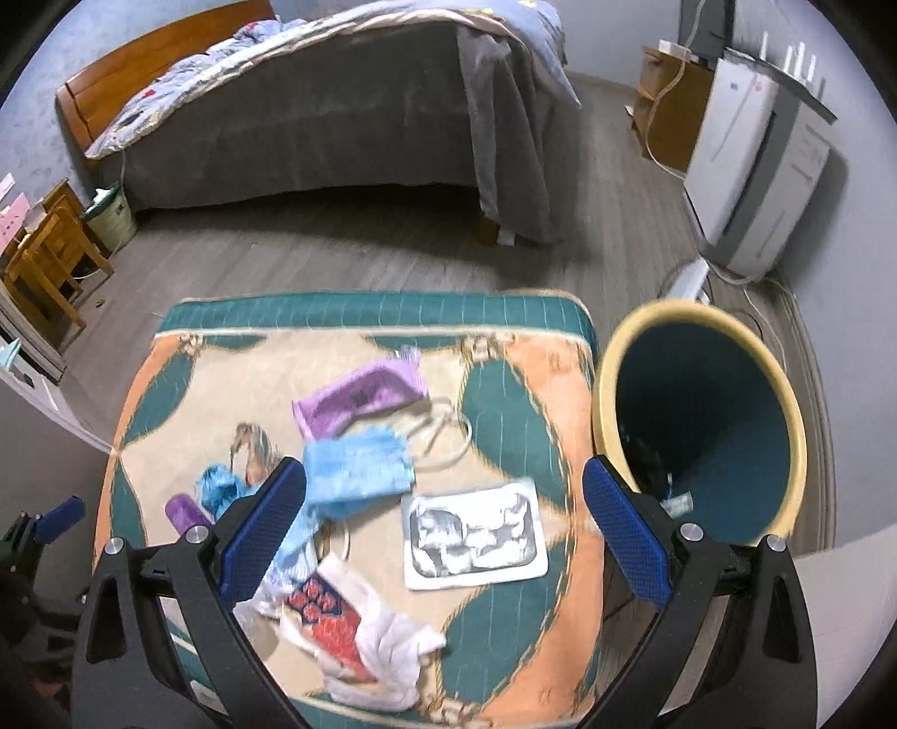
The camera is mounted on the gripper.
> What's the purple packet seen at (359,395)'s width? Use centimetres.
3.9 cm
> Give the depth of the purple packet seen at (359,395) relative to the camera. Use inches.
10.6 in
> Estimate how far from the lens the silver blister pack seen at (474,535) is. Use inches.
8.4 in
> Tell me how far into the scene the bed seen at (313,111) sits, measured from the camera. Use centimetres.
54.4 cm
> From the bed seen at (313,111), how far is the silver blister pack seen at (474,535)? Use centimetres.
79.2 cm
